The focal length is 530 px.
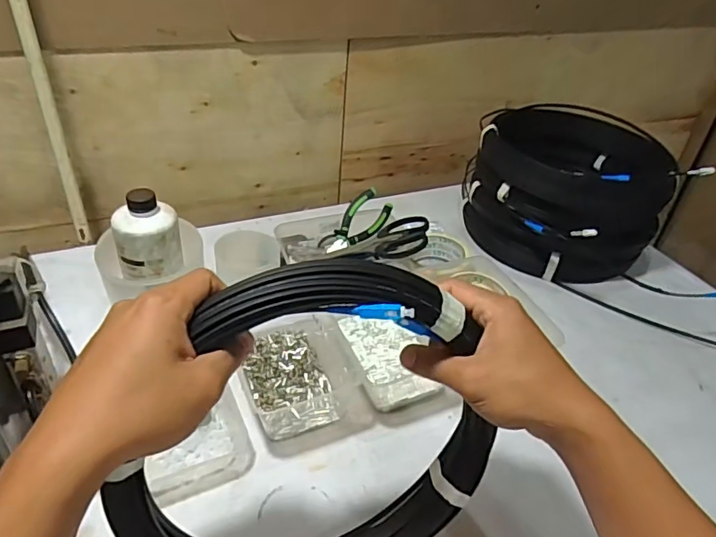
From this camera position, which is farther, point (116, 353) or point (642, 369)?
point (642, 369)

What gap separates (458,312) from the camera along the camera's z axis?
356 millimetres

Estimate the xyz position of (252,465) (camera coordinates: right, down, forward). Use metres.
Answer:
(-0.105, 0.195, 0.520)

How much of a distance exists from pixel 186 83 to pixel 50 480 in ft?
2.284

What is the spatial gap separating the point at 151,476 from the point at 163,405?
0.280 metres

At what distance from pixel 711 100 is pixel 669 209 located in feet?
0.954

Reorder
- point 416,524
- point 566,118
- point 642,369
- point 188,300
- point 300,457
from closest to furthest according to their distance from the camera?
point 188,300 < point 416,524 < point 300,457 < point 642,369 < point 566,118

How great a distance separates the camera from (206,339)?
303 mm

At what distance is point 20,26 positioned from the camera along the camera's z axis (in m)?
0.615

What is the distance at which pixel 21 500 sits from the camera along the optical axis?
227 millimetres

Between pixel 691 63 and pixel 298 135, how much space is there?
94.1 centimetres

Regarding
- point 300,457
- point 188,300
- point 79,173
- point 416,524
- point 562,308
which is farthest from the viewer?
point 79,173

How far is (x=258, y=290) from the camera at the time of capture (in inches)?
12.28

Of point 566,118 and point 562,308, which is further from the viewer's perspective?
point 566,118

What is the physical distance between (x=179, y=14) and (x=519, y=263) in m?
0.607

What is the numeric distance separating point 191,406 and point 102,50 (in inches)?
24.85

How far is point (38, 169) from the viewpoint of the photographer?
0.784 metres

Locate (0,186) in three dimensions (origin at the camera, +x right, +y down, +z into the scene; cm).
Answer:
(-53.2, -12.2, 77.2)

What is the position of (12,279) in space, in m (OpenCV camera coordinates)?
(-0.291, 0.010, 0.436)

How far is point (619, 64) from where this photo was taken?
1.149 meters

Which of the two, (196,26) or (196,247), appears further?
(196,26)

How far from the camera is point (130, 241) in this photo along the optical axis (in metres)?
0.576

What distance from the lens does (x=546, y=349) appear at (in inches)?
14.16
